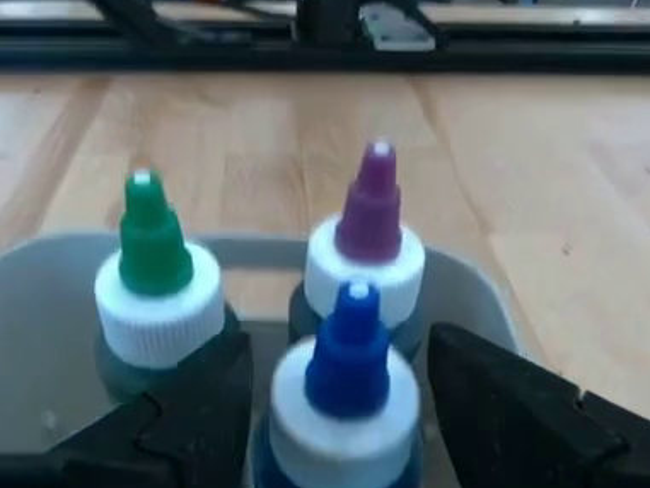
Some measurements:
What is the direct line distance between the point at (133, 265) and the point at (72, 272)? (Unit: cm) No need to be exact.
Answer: 6 centimeters
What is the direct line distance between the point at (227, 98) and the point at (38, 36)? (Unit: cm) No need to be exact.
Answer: 18 centimeters
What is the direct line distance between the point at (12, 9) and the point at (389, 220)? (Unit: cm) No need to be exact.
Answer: 52 centimeters
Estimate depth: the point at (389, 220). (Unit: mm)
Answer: Estimated at 119 millimeters.
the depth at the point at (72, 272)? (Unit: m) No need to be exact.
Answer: Approximately 0.15 meters.
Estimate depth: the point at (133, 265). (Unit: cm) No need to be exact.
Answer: The point at (133, 265) sits about 11 centimeters away.
